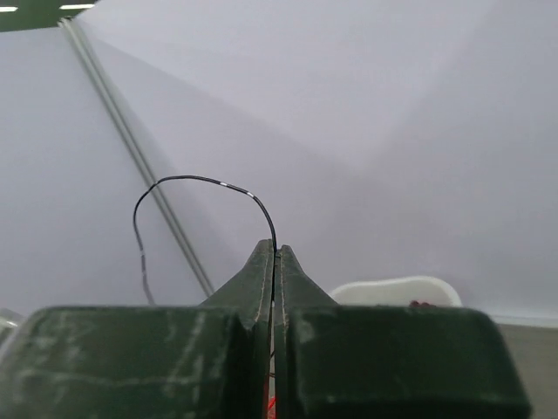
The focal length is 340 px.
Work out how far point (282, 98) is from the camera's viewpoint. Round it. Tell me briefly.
The distance between the lens and point (282, 98) is 73 centimetres.
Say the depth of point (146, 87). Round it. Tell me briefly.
The camera sees point (146, 87) at a depth of 87 centimetres.
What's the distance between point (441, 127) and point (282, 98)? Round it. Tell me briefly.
The distance separating point (441, 127) and point (282, 98) is roughly 32 centimetres.
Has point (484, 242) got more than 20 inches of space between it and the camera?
Yes
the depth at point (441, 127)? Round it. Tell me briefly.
The range from the camera to point (441, 127) is 62 centimetres.
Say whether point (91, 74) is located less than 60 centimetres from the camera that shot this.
No
